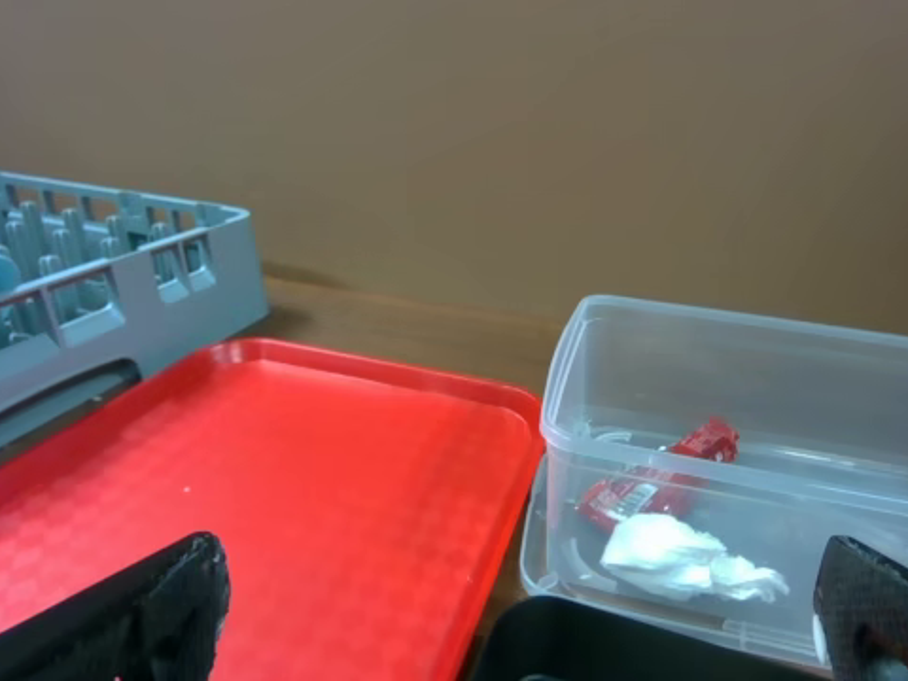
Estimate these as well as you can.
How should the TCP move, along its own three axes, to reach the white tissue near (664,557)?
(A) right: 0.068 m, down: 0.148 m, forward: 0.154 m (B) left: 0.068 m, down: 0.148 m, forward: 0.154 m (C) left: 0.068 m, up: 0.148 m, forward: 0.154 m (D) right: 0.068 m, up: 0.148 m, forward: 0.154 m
(A) right: 0.068 m, down: 0.148 m, forward: 0.154 m
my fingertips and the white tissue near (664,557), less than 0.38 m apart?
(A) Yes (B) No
(A) Yes
